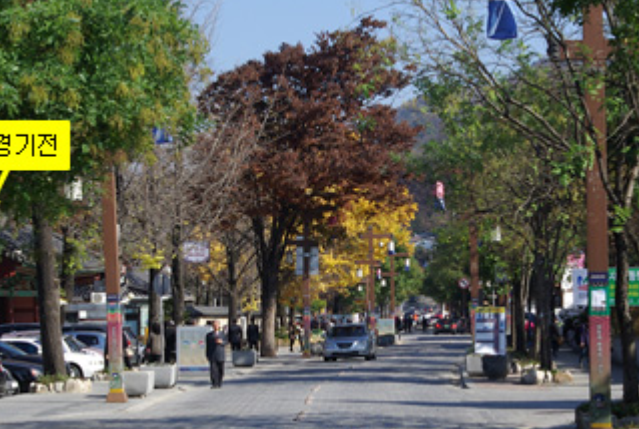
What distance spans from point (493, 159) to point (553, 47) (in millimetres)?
17447

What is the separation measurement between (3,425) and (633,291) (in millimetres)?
18230

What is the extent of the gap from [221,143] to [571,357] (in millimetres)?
17083

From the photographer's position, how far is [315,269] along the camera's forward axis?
62.2 meters

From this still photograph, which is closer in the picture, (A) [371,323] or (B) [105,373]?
(B) [105,373]

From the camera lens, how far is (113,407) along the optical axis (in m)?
30.9

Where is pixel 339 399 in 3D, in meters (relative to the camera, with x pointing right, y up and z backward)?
(0.46, -4.29, -31.21)

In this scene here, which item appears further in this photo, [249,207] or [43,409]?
[249,207]

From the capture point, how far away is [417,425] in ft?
80.2

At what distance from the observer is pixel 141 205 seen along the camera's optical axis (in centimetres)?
4545

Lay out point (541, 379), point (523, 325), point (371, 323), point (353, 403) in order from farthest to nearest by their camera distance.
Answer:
1. point (371, 323)
2. point (523, 325)
3. point (541, 379)
4. point (353, 403)

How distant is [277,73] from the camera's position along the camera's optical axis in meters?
56.9

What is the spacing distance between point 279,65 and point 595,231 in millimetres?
36613

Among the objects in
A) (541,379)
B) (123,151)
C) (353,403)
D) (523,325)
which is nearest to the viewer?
(123,151)

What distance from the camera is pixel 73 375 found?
41570 mm

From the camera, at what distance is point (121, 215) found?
43954 millimetres

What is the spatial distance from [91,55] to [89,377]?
2395 centimetres

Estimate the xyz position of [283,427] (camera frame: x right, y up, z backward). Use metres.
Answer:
(-0.64, -3.77, -23.86)

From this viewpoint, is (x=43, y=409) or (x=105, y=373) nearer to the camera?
(x=43, y=409)

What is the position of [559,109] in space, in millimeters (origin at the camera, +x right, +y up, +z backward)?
(4587, 2008, -25696)

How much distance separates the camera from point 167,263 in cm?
4951

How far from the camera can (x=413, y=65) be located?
23.7 metres

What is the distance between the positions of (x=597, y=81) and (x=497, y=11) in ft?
11.0
